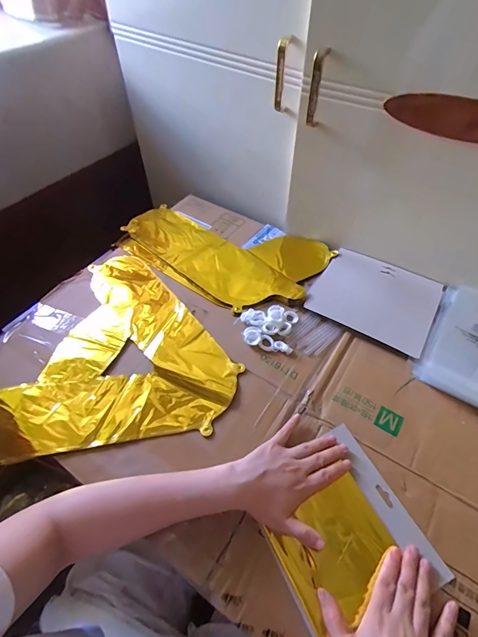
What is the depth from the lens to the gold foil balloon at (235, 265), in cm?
69.6
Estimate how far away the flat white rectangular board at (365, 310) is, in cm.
60.8
